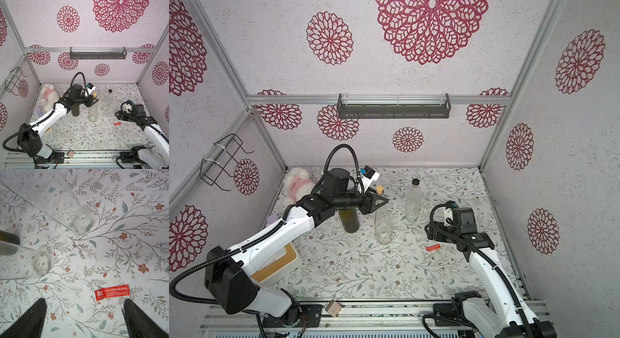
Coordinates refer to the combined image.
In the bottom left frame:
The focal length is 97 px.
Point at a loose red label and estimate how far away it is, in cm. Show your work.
Pixel: (112, 292)
Edge pixels: (95, 295), (129, 289)
Size in pixels = sqrt((129 - 95)**2 + (295 - 289)**2) = 35 px
True size ~ 7.3 cm
Depth = focal length * true size / size in pixels = 97 * 7.3 / 35 = 20.2 cm
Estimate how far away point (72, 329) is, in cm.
24.0
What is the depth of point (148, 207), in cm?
21.9
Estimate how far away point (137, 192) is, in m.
0.233
